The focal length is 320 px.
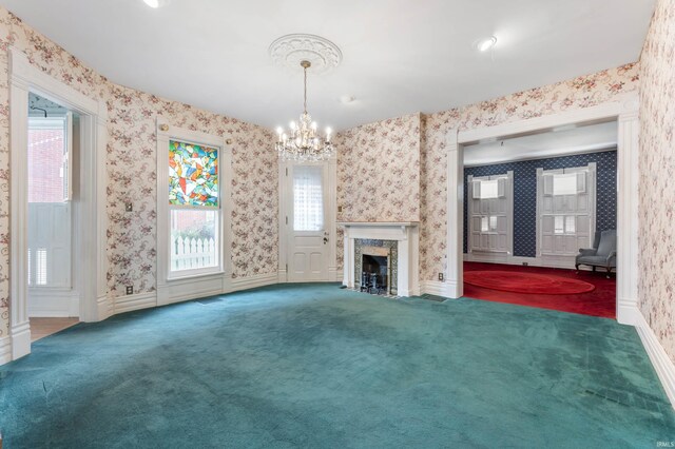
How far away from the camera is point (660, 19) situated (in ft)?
7.40

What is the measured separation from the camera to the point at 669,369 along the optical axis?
1988 millimetres

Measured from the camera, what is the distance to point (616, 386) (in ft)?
6.79

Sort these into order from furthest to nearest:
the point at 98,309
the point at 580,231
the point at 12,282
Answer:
the point at 580,231 > the point at 98,309 > the point at 12,282

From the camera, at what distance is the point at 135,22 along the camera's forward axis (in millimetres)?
2619

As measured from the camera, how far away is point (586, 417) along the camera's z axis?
174 centimetres

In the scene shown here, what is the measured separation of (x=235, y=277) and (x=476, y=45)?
14.4 feet

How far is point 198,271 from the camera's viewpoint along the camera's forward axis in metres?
4.64

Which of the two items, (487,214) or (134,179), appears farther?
(487,214)

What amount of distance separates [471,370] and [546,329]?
145cm

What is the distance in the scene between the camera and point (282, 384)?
211 centimetres

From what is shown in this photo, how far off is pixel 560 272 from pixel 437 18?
6626 millimetres

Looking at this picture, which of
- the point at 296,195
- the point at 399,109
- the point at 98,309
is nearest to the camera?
the point at 98,309

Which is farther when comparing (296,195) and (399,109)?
(296,195)

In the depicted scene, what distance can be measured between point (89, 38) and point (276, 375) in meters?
3.35

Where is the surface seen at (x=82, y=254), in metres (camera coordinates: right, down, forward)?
(-2.81, 0.33, 3.48)

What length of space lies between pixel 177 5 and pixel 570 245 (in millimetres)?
8807

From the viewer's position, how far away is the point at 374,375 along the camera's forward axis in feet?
7.34

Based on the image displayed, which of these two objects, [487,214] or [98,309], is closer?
[98,309]

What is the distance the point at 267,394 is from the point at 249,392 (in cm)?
12

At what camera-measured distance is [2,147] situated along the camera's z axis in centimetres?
245

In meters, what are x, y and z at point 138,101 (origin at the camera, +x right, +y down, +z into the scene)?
(-2.52, -1.56, 4.00)

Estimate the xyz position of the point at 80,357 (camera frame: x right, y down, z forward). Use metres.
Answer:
(-2.07, 1.08, 2.55)
